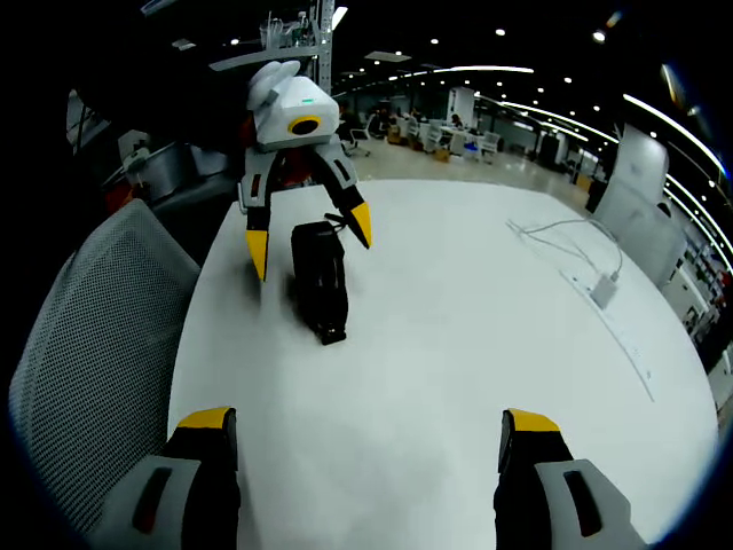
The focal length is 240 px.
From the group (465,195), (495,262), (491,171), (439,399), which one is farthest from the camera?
(491,171)

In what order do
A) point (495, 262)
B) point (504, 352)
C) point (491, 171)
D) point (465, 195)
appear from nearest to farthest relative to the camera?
point (504, 352) < point (495, 262) < point (465, 195) < point (491, 171)

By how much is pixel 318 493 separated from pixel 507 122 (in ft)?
19.965

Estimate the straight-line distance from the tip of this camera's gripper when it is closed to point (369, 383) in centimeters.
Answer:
7.4

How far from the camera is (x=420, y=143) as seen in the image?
3.628m

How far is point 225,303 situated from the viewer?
10.10 inches

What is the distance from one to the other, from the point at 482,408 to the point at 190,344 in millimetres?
300

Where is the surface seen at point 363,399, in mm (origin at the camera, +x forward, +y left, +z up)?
(186, 5, -89)

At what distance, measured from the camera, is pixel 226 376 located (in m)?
0.188

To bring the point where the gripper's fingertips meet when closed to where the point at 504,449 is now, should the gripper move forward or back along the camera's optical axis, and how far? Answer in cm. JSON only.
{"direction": "back", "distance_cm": 5.0}

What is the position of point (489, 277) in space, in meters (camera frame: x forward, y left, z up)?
(0.313, -0.169, 0.019)

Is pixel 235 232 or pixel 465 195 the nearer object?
pixel 235 232

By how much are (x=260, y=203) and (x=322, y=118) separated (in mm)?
100

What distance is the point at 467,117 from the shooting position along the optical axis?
12.989 feet

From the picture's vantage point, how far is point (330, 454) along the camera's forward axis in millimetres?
150

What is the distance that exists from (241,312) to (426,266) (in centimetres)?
24.2

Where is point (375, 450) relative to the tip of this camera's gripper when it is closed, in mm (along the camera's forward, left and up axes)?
(29, 0, -58)

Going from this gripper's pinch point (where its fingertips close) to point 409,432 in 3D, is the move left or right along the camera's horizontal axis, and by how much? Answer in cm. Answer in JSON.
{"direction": "right", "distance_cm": 2.7}

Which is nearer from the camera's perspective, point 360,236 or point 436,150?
point 360,236

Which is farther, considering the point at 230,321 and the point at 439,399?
the point at 230,321

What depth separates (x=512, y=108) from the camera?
3456mm

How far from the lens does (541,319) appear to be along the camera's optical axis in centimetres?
26.0

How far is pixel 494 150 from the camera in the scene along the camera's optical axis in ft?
11.662

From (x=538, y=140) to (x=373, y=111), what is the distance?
367.6 cm

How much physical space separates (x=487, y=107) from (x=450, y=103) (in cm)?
84.6

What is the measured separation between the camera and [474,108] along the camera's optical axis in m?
3.775

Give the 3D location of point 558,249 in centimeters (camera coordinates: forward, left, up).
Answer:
(41.0, -41.5, 9.3)
